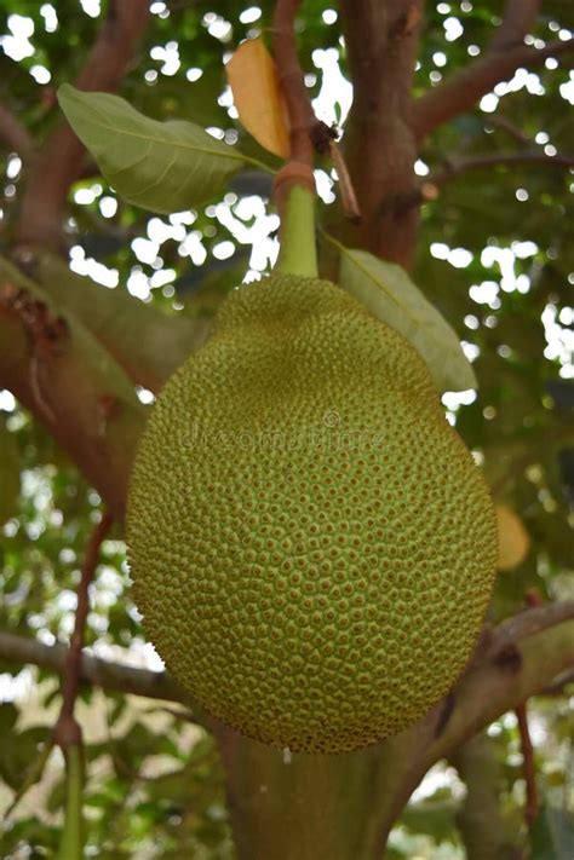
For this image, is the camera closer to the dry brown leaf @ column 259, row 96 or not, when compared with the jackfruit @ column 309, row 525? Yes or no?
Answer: no
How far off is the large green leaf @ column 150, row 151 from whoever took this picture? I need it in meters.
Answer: 1.105 m
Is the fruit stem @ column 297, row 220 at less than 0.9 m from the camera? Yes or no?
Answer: no
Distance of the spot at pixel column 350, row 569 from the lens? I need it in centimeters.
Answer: 95.9 cm
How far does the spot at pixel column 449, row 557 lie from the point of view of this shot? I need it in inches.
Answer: 38.9 in
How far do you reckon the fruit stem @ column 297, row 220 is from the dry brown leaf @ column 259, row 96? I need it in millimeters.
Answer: 101 mm
